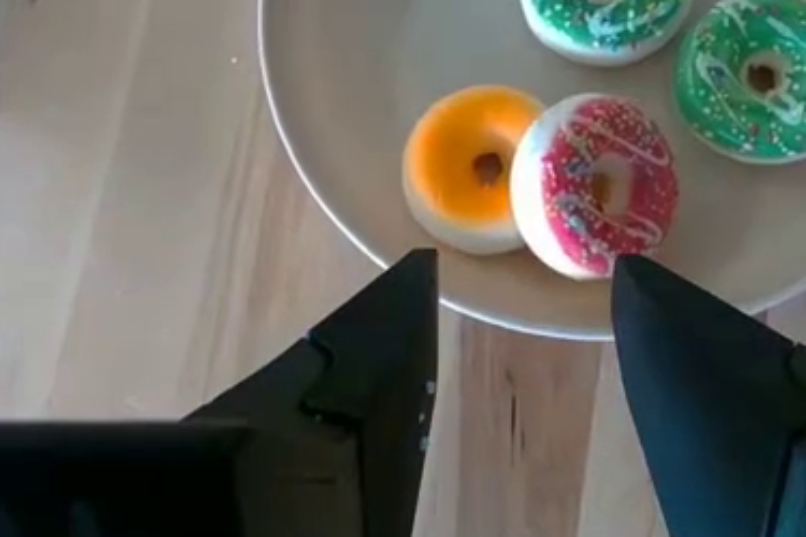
### A tray lid slides in from the camera's right side. Which is hidden last: the pink donut @ <598, 183> or the orange donut @ <476, 168>?
A. the pink donut
B. the orange donut
B.

### If the image were rotated by four quarter turns, would the pink donut @ <598, 183> sit on the left or right?
A. right
B. left
A.

